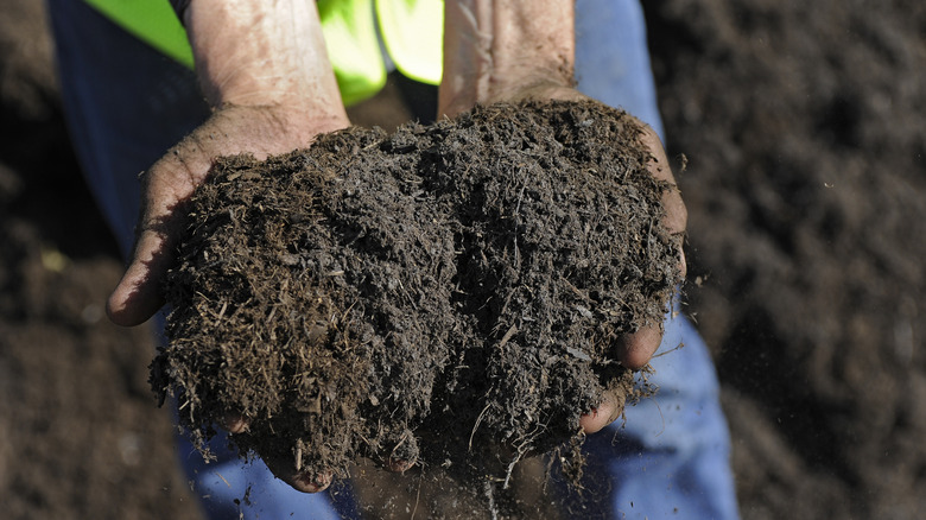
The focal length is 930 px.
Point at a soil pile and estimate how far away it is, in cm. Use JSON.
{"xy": [419, 287], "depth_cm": 42.8}
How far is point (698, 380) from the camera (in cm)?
61.6
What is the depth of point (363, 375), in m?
0.420
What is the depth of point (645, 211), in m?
0.440
